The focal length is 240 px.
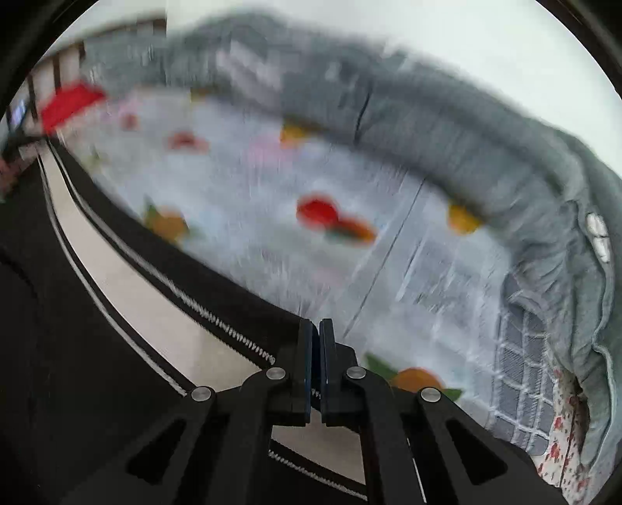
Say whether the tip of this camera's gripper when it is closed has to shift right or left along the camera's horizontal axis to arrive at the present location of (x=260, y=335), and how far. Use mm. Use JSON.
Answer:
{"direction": "left", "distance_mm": 36}

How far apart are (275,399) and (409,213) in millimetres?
241

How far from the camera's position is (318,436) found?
110 millimetres

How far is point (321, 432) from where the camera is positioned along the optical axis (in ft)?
0.364

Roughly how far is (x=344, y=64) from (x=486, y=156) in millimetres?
198

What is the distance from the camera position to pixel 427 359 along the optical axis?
15.6 centimetres

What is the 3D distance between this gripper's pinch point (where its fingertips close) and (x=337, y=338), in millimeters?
32

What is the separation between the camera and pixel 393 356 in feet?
0.502

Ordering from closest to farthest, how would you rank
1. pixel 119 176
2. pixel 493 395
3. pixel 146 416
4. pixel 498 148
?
pixel 146 416 → pixel 493 395 → pixel 498 148 → pixel 119 176

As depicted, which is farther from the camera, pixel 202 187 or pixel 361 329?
pixel 202 187

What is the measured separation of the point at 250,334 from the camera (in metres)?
0.144

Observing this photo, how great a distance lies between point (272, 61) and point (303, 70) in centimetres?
6.4

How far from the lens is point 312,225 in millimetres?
223

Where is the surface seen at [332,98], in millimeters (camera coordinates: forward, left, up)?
(230, -20, 194)

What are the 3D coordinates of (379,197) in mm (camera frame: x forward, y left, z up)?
(262, -74, 78)

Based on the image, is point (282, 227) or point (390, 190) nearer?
point (282, 227)

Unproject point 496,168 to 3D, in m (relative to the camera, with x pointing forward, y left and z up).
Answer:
(0.180, -0.186, 0.099)

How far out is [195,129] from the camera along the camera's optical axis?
0.299 metres

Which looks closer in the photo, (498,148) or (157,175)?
(498,148)

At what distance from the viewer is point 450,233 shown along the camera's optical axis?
0.784 ft

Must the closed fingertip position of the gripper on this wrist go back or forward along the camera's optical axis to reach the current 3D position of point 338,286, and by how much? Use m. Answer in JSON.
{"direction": "forward", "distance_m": 0.057}

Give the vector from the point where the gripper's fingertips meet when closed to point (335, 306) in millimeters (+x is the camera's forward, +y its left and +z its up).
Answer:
(43, -14, 6)

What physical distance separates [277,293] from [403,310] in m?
0.101

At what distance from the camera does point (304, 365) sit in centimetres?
8.6

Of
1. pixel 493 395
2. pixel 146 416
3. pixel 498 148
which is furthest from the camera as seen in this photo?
pixel 498 148

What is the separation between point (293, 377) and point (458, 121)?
0.264 metres

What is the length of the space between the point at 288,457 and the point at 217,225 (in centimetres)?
18.9
